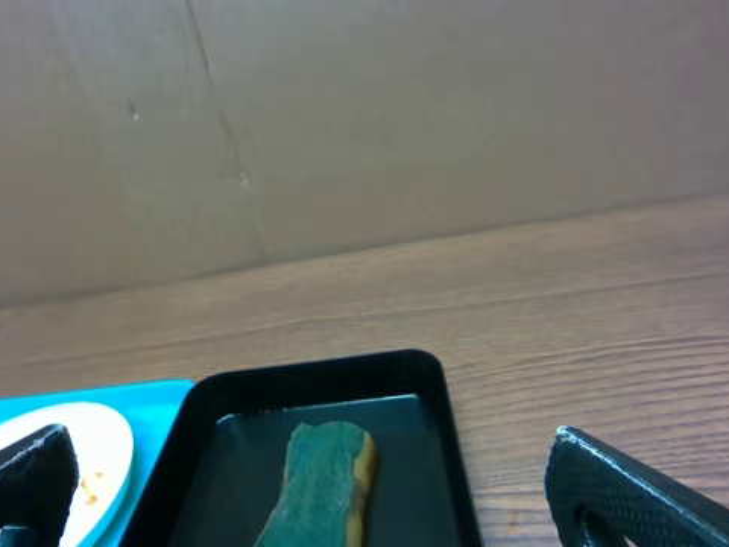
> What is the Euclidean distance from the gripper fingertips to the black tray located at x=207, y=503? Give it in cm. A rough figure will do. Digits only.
26
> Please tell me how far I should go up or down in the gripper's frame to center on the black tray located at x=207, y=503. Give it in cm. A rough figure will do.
20 down
